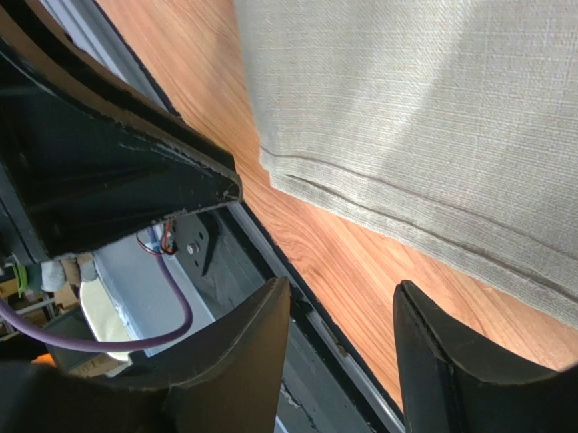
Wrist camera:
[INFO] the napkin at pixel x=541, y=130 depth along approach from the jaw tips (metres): 0.027
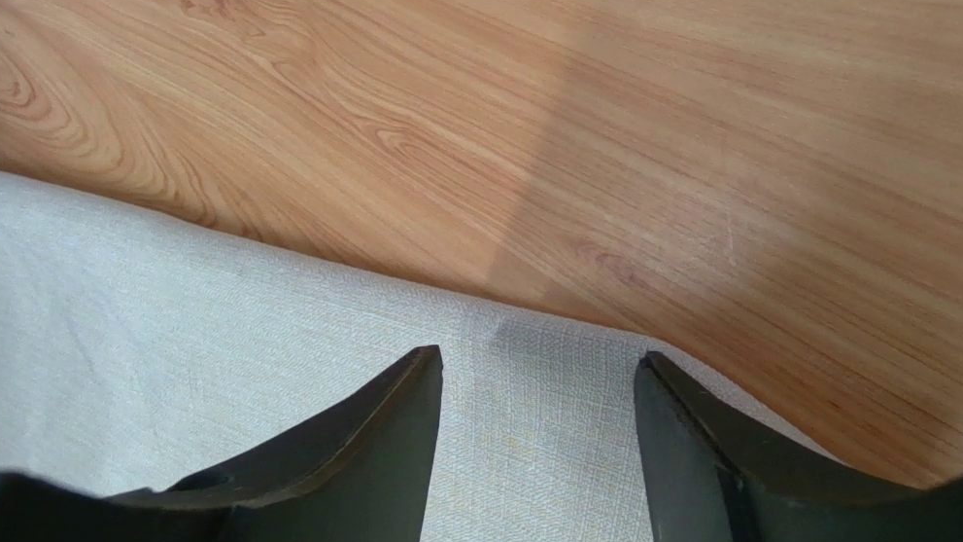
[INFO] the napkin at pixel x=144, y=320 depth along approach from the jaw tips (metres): 0.082
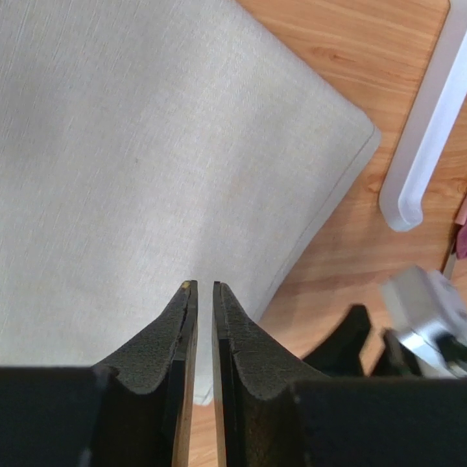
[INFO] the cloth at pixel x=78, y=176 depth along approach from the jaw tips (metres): 0.083
